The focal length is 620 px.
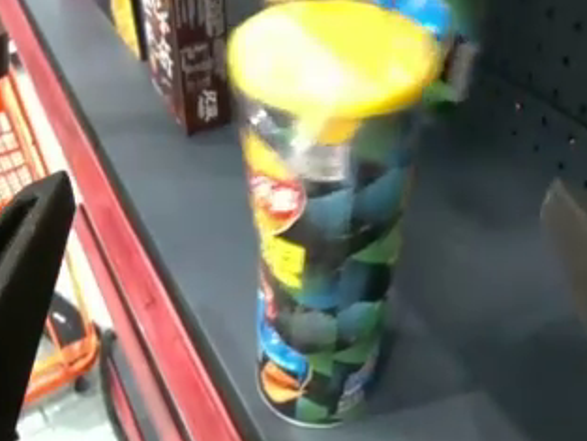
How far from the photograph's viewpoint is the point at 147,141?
464mm

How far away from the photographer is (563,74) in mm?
465

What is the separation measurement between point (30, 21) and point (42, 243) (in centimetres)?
59.9

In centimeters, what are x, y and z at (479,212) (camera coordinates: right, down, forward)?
(13.4, -0.5, 44.9)

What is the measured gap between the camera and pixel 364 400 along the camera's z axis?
0.339 metres

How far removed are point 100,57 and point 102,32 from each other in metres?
0.049

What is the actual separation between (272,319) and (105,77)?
0.343m

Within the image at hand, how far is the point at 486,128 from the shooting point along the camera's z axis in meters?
0.514

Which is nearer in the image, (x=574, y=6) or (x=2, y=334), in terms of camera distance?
(x=2, y=334)

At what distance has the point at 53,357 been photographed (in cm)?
126.8

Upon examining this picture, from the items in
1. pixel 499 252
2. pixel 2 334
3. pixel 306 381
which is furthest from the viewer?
pixel 499 252

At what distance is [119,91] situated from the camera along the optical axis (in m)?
0.516

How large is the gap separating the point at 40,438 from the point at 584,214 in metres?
1.358

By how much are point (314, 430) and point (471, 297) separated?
0.136 meters

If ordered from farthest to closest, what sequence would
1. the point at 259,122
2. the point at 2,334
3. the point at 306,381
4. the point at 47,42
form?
the point at 47,42
the point at 306,381
the point at 259,122
the point at 2,334

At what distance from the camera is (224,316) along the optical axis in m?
0.381

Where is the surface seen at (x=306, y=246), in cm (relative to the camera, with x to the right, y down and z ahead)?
(0.5, 1.0, 22.7)

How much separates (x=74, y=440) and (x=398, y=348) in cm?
108.4

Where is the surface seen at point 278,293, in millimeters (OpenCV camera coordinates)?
(-6, 31, 260)

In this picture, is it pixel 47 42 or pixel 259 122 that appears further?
pixel 47 42

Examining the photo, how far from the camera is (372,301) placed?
0.872 feet

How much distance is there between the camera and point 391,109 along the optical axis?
0.180 m

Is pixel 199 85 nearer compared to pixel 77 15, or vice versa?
pixel 199 85
